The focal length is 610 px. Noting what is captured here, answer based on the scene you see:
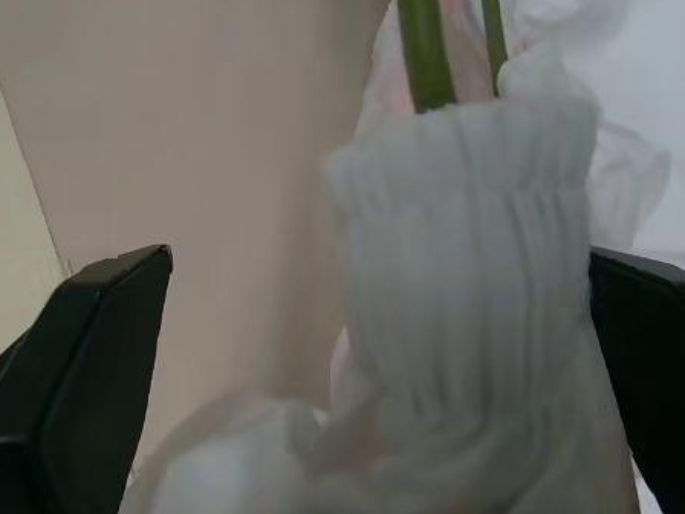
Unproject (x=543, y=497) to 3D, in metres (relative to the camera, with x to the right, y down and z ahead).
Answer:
(0.026, 0.031, 0.079)

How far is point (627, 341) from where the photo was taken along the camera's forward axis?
8.3 centimetres

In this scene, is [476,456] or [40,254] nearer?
[476,456]

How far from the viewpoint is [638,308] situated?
0.269 feet

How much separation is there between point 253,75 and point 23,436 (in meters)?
0.242

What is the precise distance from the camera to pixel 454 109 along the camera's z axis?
0.260ft

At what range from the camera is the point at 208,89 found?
28.2 centimetres

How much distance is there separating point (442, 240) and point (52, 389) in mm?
50

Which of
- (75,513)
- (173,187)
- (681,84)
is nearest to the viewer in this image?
(75,513)

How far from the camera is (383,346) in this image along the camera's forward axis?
8.3 cm

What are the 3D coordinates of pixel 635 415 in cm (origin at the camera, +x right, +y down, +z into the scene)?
(3.9, 2.1, 8.1)

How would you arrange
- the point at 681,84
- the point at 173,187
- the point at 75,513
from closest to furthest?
the point at 75,513
the point at 681,84
the point at 173,187

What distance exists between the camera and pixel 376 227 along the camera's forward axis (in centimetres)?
8.2

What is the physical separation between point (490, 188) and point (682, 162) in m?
0.159

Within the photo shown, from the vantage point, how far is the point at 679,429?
0.247 ft

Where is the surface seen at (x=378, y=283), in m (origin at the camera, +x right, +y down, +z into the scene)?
(0.005, 0.004, 0.082)

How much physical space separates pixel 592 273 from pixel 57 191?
28.7 cm

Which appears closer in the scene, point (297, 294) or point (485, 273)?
point (485, 273)

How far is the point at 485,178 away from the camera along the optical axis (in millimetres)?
81

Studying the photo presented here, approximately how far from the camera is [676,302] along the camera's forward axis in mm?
78

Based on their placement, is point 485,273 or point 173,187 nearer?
point 485,273

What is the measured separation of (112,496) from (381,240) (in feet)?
0.158
